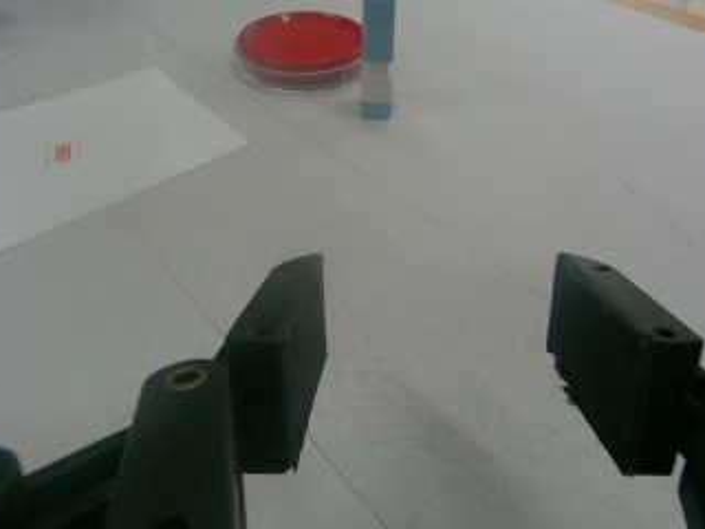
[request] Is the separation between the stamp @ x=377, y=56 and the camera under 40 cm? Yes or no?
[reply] Yes
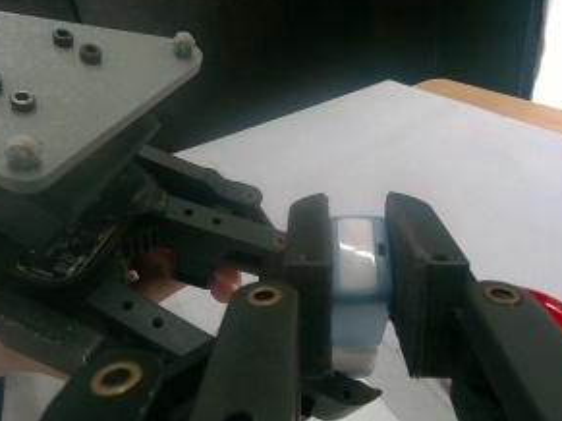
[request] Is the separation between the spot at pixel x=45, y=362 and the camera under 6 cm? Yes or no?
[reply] No
